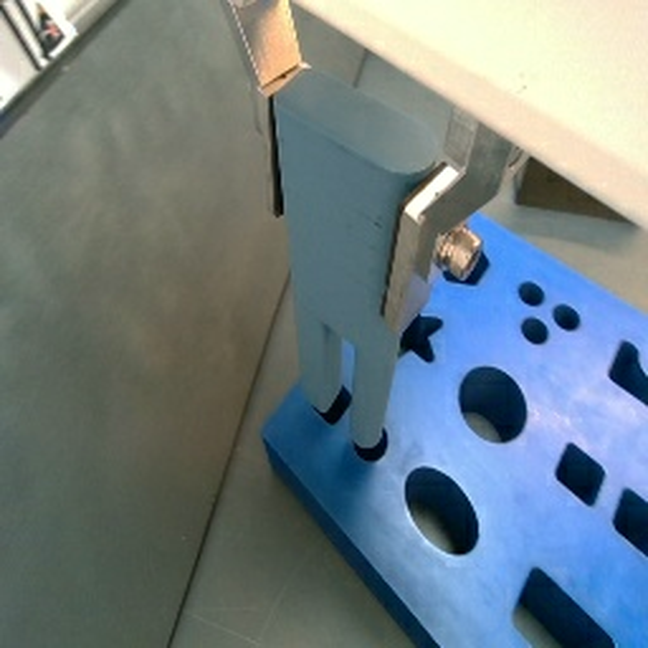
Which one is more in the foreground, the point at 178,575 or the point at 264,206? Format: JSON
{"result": "point at 178,575"}
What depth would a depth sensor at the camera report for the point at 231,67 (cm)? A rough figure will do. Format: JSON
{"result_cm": 38}
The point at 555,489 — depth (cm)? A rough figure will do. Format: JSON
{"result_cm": 23}
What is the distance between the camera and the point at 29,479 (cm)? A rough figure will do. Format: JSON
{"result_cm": 21}
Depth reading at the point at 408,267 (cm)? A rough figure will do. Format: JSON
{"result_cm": 13}
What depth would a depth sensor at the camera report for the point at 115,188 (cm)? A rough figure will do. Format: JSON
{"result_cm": 28}
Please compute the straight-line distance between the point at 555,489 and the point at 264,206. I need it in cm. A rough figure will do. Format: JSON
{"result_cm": 29}
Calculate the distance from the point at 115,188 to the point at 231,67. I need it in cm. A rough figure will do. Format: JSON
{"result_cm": 17}
